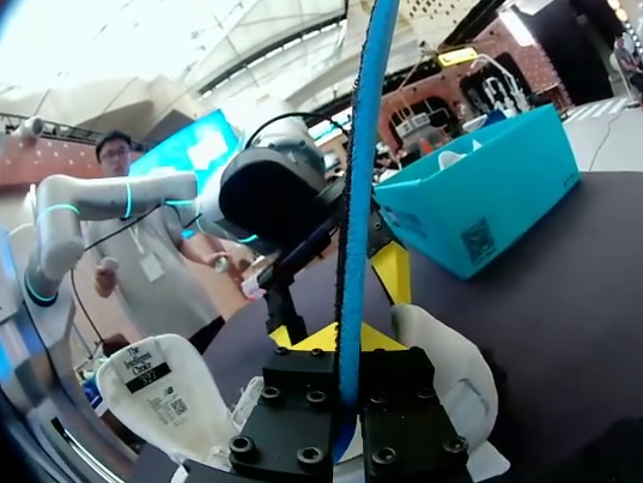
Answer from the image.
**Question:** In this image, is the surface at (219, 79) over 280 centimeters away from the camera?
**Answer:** yep

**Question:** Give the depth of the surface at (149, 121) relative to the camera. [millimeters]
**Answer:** about 4281 millimeters

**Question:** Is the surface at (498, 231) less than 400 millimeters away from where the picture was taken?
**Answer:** yep

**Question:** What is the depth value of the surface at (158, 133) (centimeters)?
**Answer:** about 464.9 centimeters

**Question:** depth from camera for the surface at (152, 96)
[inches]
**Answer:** about 151.7 inches

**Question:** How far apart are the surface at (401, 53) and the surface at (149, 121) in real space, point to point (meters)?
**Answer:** about 6.623 meters

